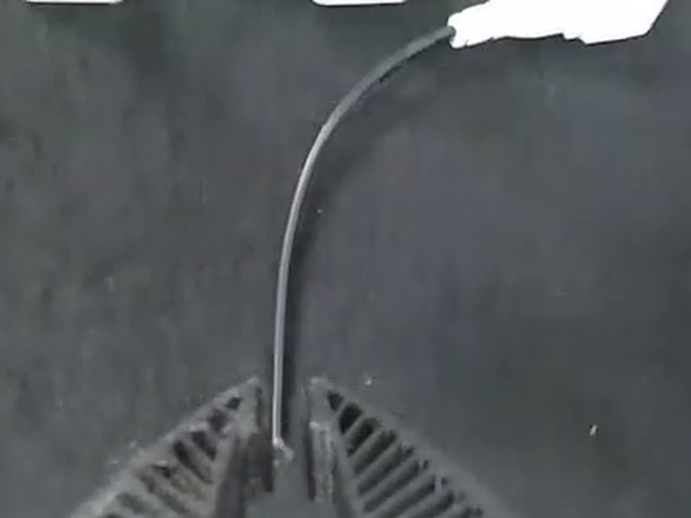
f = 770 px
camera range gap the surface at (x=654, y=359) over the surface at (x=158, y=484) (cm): 10.4
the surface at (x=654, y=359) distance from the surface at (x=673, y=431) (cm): 1.9
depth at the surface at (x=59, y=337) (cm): 19.5
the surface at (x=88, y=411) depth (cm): 19.1
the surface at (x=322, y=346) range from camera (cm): 19.9
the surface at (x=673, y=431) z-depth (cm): 20.1
